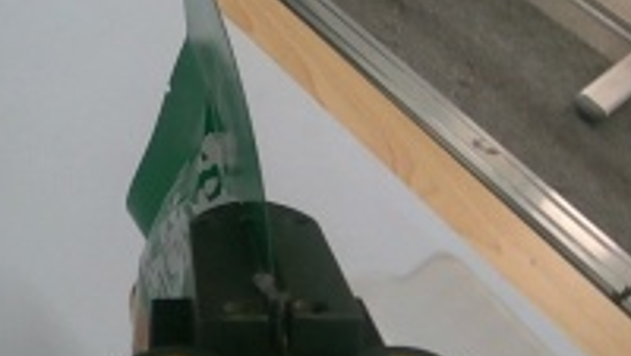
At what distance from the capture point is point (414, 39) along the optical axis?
1472mm

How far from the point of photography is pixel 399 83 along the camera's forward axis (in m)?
1.389

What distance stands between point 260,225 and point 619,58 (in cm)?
163.9

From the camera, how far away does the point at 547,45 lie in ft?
5.127

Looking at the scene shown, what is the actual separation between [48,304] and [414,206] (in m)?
0.236

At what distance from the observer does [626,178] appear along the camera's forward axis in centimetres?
141.8

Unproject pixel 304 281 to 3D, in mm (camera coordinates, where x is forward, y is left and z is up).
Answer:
(91, 2, -14)

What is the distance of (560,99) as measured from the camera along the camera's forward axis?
4.873 ft

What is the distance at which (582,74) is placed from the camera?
5.063 feet

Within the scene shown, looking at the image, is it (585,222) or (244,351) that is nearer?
(244,351)

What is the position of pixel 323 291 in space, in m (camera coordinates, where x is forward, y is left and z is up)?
(0.089, -0.001, -0.015)

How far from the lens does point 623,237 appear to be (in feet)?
4.393

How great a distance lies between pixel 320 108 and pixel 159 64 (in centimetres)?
11.4

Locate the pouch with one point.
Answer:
(206, 133)

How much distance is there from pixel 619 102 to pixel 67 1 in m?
1.260

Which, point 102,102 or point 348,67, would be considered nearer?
point 102,102

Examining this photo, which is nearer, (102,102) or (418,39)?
(102,102)

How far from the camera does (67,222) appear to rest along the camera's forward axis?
385 millimetres
